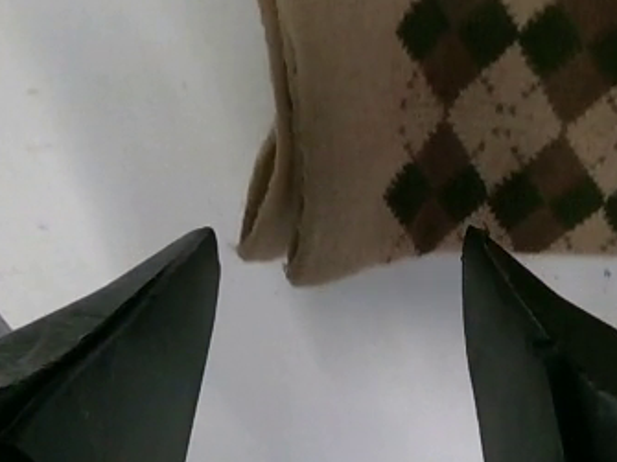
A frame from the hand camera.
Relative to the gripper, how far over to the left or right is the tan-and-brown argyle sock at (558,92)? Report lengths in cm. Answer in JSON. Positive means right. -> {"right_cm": 4.5}
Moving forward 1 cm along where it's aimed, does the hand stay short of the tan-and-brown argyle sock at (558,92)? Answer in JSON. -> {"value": true}
